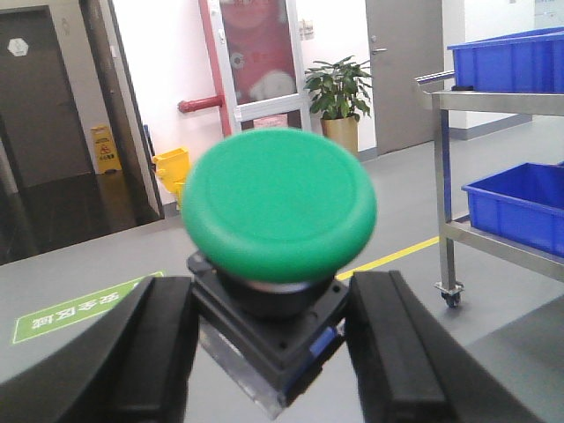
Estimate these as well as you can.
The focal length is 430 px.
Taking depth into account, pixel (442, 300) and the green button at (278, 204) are 80.8 inches apart.
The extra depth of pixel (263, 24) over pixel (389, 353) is 131.2 inches.
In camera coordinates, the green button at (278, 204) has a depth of 3.7 inches.
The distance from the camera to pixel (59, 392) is 2.7 inches.
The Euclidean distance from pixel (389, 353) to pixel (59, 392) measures 2.3 inches.
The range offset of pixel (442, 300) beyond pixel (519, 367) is 17.6 inches.
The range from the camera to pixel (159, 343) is 3.6 inches.
